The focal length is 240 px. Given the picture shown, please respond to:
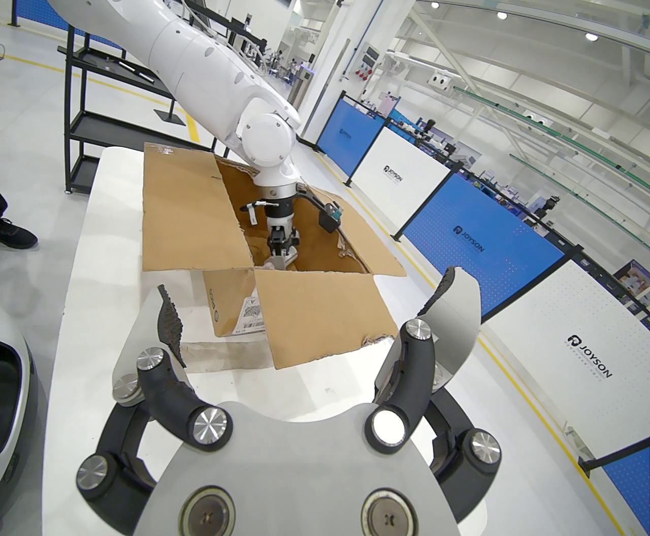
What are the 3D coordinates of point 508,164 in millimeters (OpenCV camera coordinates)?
(4182, -2107, 4723)

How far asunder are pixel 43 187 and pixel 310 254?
170.8cm

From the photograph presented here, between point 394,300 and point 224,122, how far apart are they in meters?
2.066

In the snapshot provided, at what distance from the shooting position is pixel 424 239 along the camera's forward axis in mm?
3142

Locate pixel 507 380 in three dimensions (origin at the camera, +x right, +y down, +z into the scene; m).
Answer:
(1.830, 1.017, 2.106)

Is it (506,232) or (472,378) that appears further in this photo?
(506,232)

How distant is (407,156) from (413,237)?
3.803 feet

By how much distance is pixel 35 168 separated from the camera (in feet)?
4.644

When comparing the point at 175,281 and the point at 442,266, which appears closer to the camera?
the point at 175,281

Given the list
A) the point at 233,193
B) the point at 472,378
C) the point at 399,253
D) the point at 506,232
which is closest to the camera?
the point at 233,193

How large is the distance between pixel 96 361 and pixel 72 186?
5.279 ft

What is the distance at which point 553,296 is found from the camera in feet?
6.786

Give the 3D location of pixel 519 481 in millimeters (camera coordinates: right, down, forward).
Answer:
(1324, 1295, 1361)

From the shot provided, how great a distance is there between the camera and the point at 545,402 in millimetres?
2056

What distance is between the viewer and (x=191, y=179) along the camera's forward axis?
38.7 centimetres

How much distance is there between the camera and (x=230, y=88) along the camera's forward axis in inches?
13.40

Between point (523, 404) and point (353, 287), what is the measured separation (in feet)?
8.680

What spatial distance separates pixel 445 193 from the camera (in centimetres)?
295.5

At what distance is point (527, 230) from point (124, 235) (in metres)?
3.115

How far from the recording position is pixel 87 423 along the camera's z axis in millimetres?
270

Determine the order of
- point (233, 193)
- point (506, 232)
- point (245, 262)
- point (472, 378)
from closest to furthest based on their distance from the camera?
point (245, 262) → point (233, 193) → point (472, 378) → point (506, 232)

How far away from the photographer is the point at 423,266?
3.125 metres

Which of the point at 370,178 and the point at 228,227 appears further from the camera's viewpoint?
the point at 370,178
